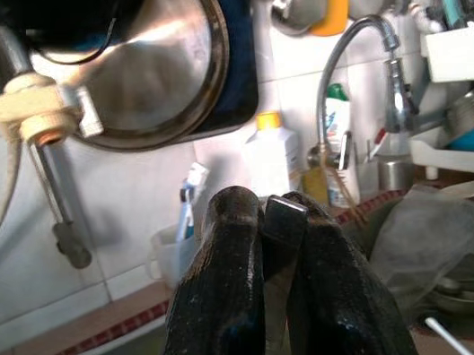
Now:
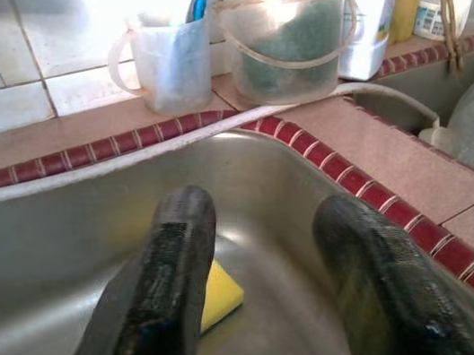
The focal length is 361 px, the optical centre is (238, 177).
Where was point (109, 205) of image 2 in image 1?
[148, 353]
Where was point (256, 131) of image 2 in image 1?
hidden
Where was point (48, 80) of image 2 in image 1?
[107, 280]
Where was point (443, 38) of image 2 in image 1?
[348, 206]
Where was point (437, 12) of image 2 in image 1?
[339, 192]
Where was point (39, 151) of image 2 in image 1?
[107, 324]
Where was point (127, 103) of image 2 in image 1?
[155, 285]
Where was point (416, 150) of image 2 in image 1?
hidden
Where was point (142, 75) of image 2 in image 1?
[162, 270]
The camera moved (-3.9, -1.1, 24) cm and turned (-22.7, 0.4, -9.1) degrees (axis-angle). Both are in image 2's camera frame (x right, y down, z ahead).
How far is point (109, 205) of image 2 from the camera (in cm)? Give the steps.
Same point in image 1: (148, 353)
Lens distortion: small
Without the rotation = (148, 353) rotated by (22.7, -0.4, 9.1) degrees = (140, 184)
Disparity in x = 140 - 109 = 31 px
Pixels from centre = 140 - 238 = -98 px
Depth = (focal length × move right - pixels from centre × move ahead) / disparity = (361 × (-3.9) - (-98) × 24) / 31 = (-1407.9 - (-2352)) / 31 = 944.1 / 31 = 30.5 cm
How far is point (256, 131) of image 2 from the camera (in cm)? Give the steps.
Same point in image 1: hidden, so can't triangulate
Depth by eye ≈ 32.2 cm
